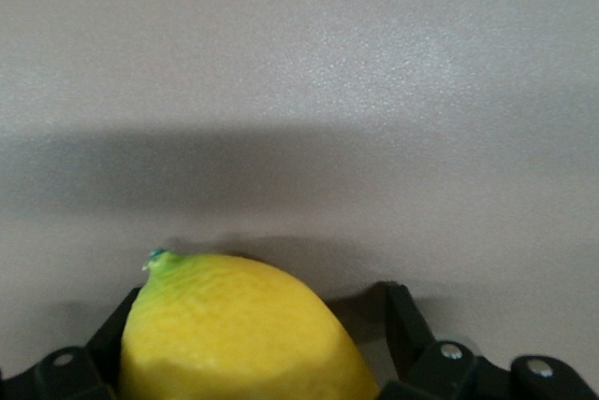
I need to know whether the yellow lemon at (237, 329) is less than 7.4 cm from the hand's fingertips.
yes
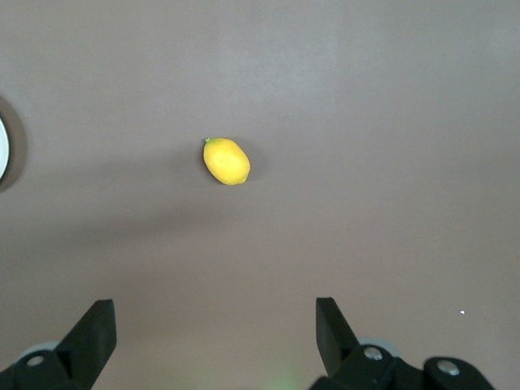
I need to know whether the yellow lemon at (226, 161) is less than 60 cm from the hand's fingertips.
yes
